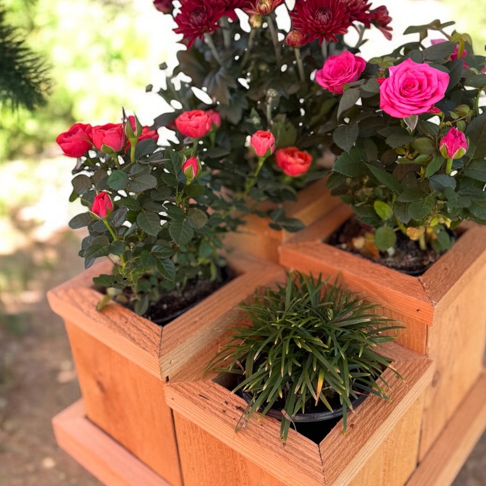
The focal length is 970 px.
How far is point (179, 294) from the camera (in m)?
0.97
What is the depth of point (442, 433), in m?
1.04
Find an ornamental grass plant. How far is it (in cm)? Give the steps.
Location: (307, 350)
Opposite edges: (209, 368), (398, 327)
Apparent size = sqrt((398 - 209)**2 + (368 - 327)**2) = 193 px
True size ~ 17.4 cm
Depth = focal length * true size / apparent size = 970 * 17.4 / 193 = 87.5 cm
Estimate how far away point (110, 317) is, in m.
0.93
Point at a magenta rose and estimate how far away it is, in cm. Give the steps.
Location: (411, 89)
Opposite edges: (379, 101), (448, 75)
Apparent size = sqrt((448 - 379)**2 + (101 - 75)**2) = 74 px
True size ~ 6.1 cm
Depth = focal length * true size / apparent size = 970 * 6.1 / 74 = 80.0 cm
